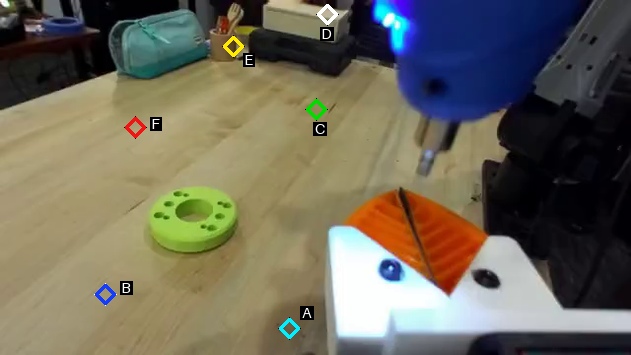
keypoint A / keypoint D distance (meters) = 0.75
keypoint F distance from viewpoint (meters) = 0.55
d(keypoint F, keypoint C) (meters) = 0.31
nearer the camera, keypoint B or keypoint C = keypoint B
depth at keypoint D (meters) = 0.85
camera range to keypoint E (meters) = 0.84
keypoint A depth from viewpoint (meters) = 0.31
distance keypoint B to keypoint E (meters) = 0.66
